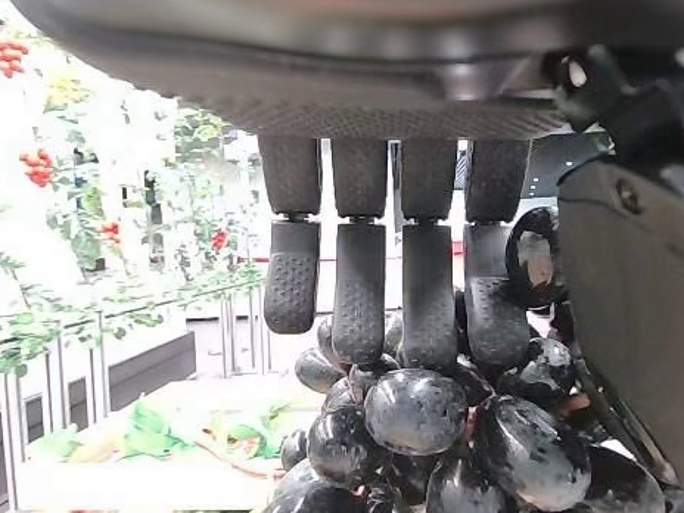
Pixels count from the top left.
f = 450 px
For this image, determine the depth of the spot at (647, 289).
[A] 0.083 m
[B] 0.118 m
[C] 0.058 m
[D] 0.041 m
[C] 0.058 m

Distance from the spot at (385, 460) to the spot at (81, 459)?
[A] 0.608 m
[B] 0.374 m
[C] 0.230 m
[A] 0.608 m

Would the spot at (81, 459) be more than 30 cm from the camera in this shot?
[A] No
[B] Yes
[B] Yes

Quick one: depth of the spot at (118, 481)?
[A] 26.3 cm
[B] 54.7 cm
[B] 54.7 cm

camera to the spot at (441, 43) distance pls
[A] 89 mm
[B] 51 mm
[B] 51 mm

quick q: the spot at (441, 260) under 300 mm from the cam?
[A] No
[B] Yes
[B] Yes

